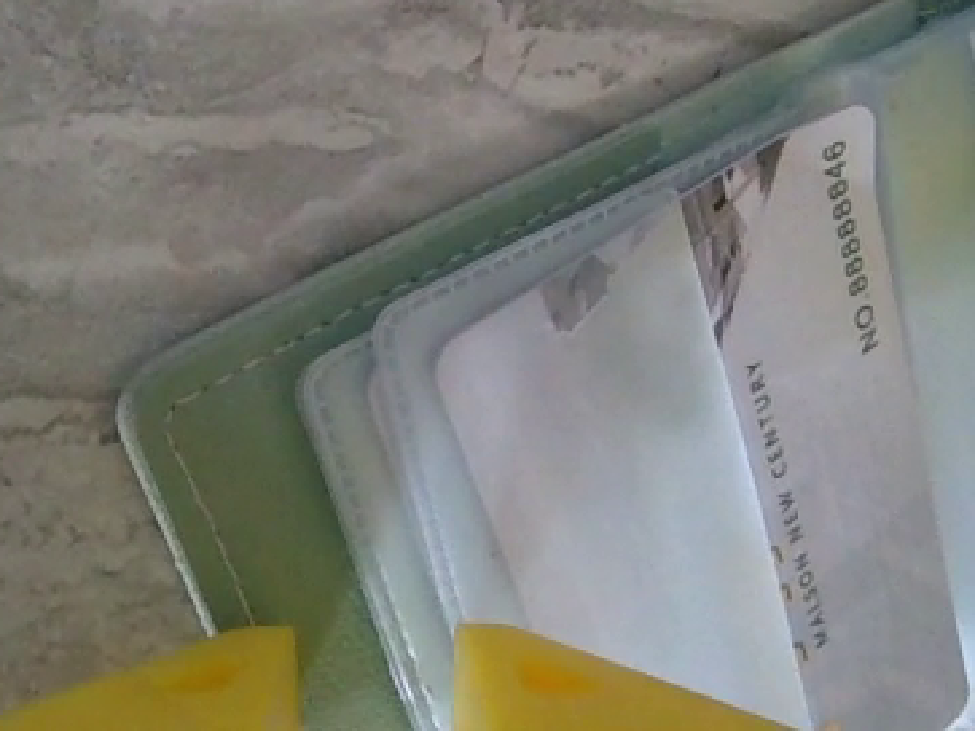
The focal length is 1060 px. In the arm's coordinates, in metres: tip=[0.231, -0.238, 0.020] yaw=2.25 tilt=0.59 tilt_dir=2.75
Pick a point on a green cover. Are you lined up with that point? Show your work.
Green cover: pixel (213, 431)
Going straight down, the gripper lands at: (348, 659)
Error right in the picture ≈ -0.012 m
Error up in the picture ≈ 0.024 m
Picture right, in the arm's axes = (cos(yaw), sin(yaw)) = (cos(2.25), sin(2.25)) = (-0.628, 0.778)
Picture up, in the arm's axes = (-sin(yaw), cos(yaw)) = (-0.778, -0.628)
Move = error right · picture right + error up · picture up = -0.012 · (-0.628, 0.778) + 0.024 · (-0.778, -0.628) = (-0.011, -0.024) m
Goal = tip + move = (0.231, -0.238) + (-0.011, -0.024) = (0.220, -0.262) m
Length of the move = √((-0.011)² + (-0.024)²) = 0.026 m
Lined up (within 0.02 m)? 0.026 ≥ 0.02, so no
